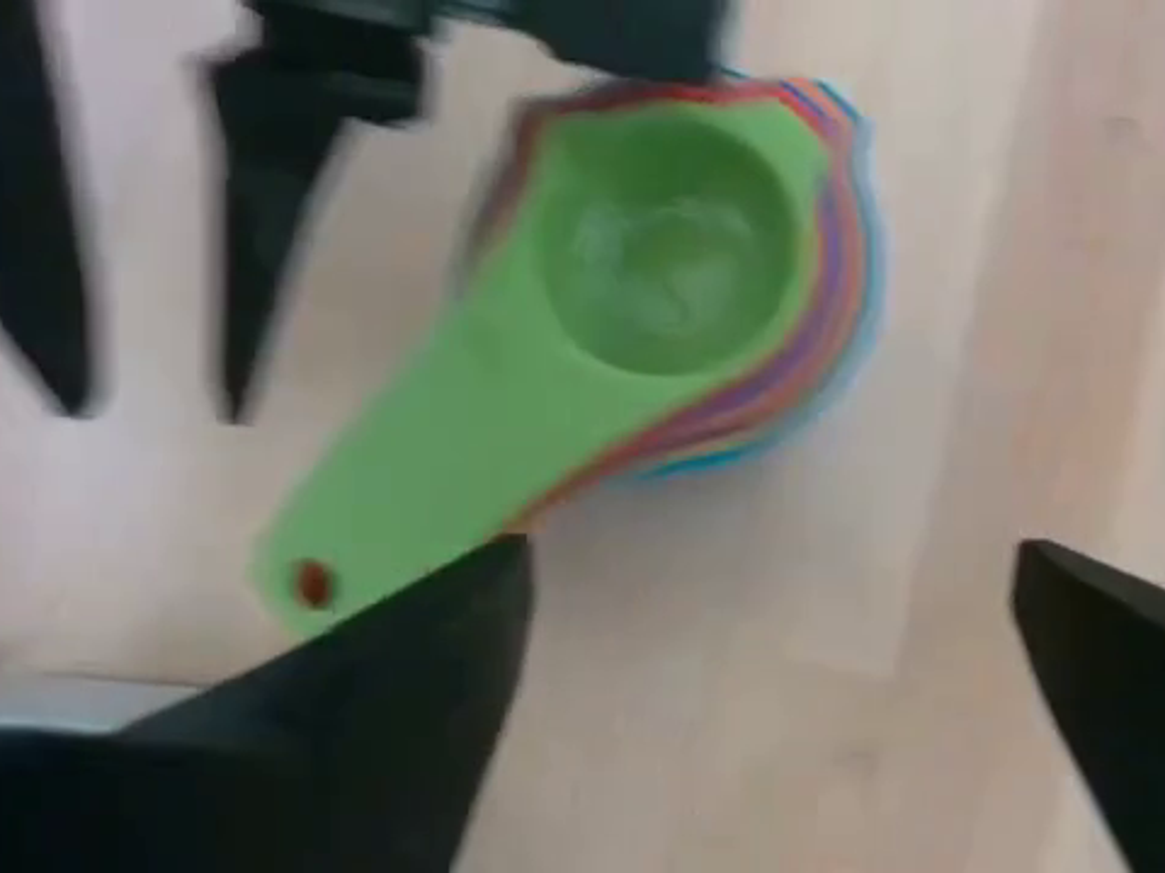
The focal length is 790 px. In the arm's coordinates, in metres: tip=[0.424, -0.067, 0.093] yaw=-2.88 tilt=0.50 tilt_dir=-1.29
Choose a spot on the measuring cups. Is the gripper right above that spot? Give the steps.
Measuring cups: at (651, 289)
Where the gripper would land: (746, 559)
Error right in the picture ≈ -0.021 m
Error up in the picture ≈ 0.053 m
Picture right, in the arm's axes = (cos(yaw), sin(yaw)) = (cos(-2.88), sin(-2.88)) = (-0.966, -0.259)
Picture up, in the arm's axes = (-sin(yaw), cos(yaw)) = (0.259, -0.966)
Move = error right × picture right + error up × picture up = -0.021 × (-0.966, -0.259) + 0.053 × (0.259, -0.966) = (0.034, -0.046) m
New position = tip + move = (0.424, -0.067) + (0.034, -0.046) = (0.458, -0.113) m
Length of the move = √(0.034² + (-0.046)²) = 0.057 m
Lined up (within 0.02 m)? 0.057 ≥ 0.02, so no
